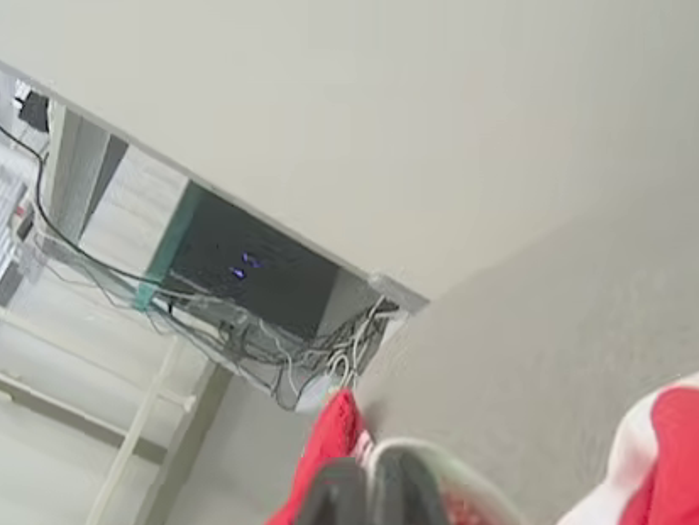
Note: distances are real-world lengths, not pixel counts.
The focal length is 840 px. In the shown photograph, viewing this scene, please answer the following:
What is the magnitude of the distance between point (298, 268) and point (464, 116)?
1.388 m

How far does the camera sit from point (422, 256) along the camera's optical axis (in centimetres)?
118.8

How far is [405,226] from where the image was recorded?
114.4 cm

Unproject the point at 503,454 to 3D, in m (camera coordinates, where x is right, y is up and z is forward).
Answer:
(0.077, -0.096, 0.407)

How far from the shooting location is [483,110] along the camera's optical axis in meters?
0.915

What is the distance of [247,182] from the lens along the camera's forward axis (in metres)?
1.179

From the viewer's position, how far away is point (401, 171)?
1045 mm

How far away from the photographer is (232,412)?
9.704ft

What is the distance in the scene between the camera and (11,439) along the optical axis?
2.778 m

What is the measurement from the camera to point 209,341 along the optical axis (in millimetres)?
2252

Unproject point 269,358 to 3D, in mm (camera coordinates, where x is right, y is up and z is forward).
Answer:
(-218, -259, 2239)

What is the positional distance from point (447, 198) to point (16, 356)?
221.2 centimetres

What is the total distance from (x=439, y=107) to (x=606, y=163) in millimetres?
189

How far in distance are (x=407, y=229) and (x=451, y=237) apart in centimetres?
6.4

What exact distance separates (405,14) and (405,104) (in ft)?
0.404

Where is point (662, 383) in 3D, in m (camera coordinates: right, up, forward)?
(0.125, -0.048, 0.328)

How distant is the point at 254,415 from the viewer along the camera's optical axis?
2.915 metres
